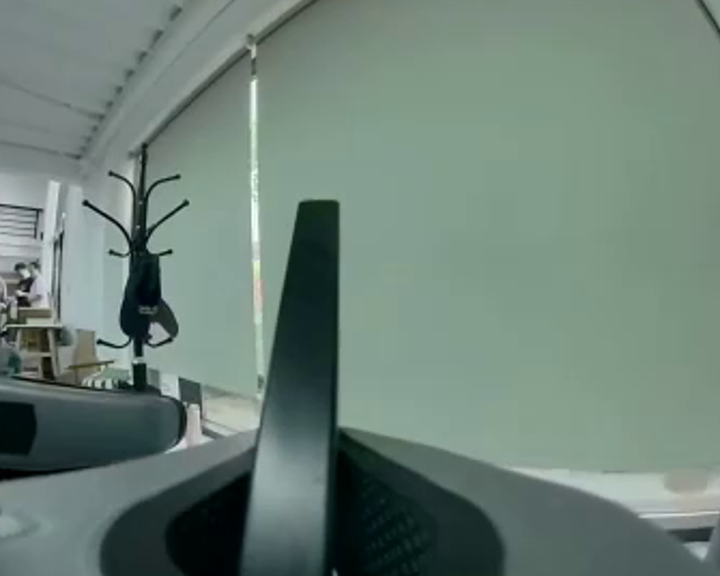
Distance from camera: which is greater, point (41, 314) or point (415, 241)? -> point (41, 314)
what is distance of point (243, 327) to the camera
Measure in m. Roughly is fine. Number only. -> 1.5
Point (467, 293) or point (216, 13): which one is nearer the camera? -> point (467, 293)
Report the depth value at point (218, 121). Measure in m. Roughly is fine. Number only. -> 1.7
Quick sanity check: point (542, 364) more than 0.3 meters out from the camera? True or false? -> True
